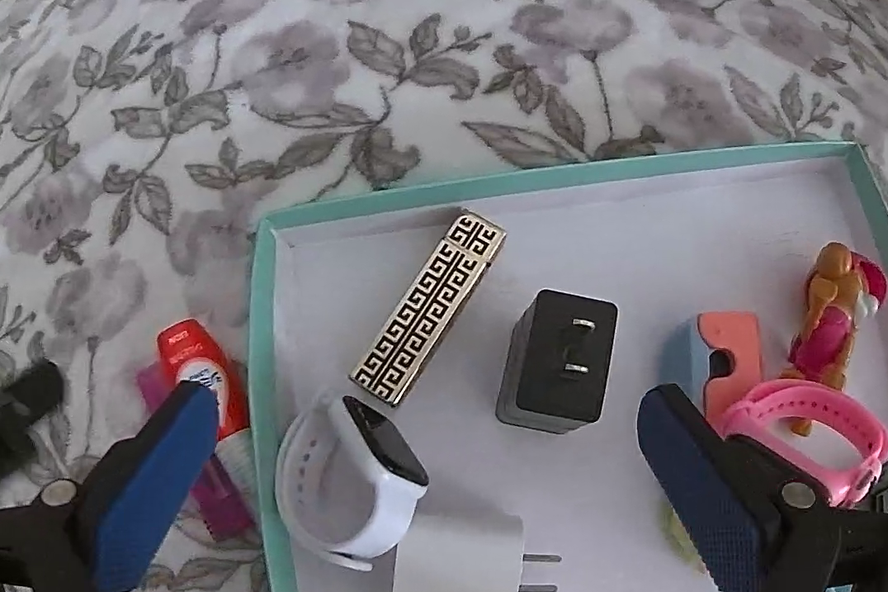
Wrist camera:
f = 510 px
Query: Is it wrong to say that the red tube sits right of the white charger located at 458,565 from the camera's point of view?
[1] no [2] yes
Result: 2
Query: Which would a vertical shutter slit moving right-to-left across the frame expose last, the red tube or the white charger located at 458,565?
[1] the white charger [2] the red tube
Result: 2
